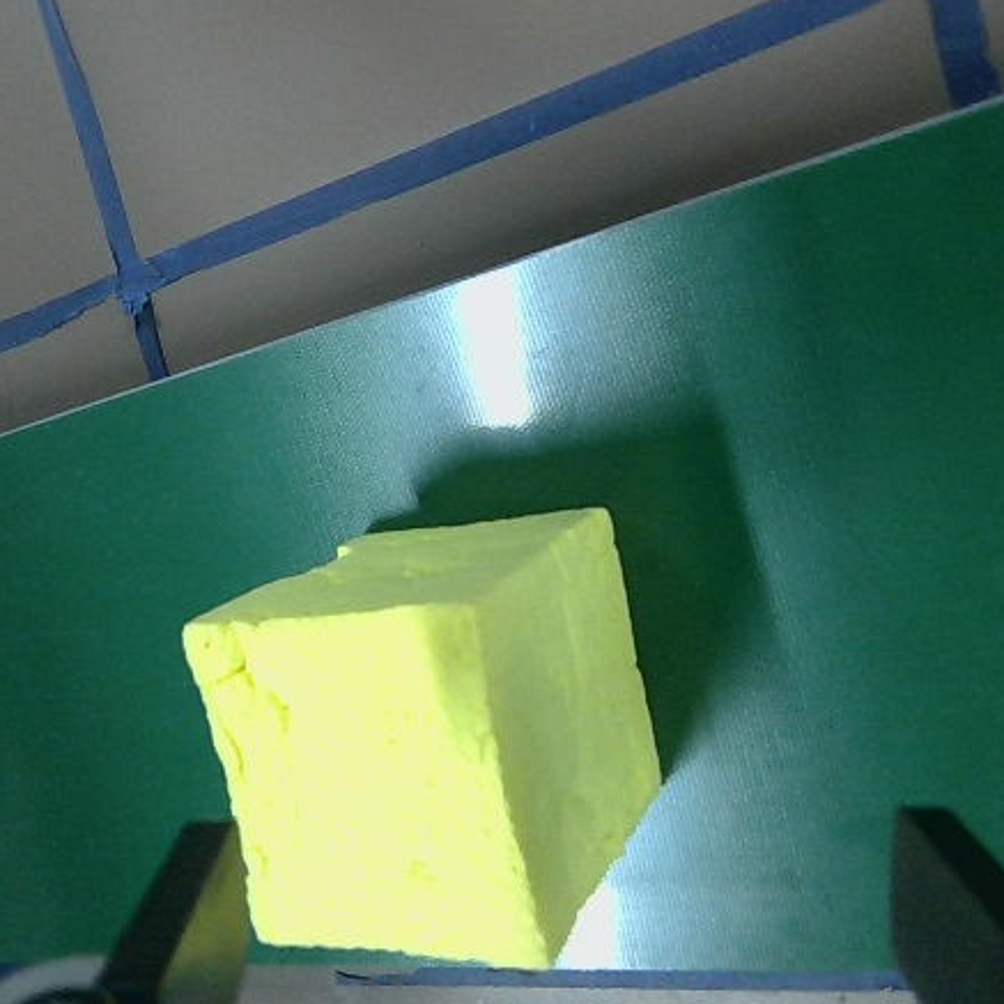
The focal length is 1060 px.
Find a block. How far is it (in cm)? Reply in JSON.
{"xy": [433, 763], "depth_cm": 16.3}
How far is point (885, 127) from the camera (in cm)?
23.7
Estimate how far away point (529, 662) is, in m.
0.169
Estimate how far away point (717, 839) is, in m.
0.211
